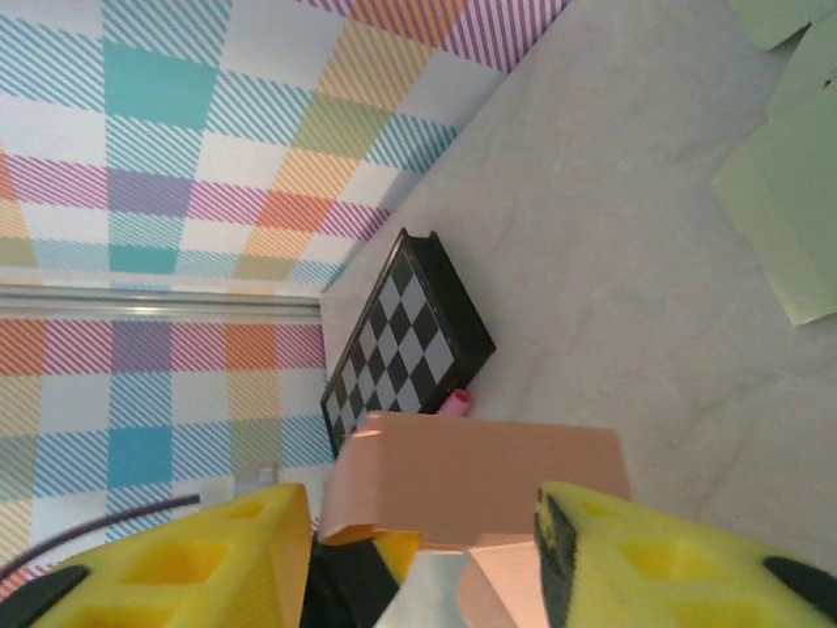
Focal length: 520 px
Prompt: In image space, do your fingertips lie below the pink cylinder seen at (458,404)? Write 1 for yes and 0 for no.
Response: 1

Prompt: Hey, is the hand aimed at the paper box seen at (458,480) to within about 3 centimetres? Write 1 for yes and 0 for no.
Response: 0

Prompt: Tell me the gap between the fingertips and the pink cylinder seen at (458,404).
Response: ~43.9 centimetres

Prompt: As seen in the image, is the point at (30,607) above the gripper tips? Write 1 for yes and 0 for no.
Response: 0

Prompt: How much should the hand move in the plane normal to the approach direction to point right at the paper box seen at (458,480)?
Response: 1.4 centimetres to the right and 5.9 centimetres down

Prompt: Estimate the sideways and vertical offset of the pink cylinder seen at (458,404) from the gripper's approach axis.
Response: 4.4 centimetres to the right and 24.1 centimetres down

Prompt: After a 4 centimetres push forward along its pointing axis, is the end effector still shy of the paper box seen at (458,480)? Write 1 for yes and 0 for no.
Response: 1

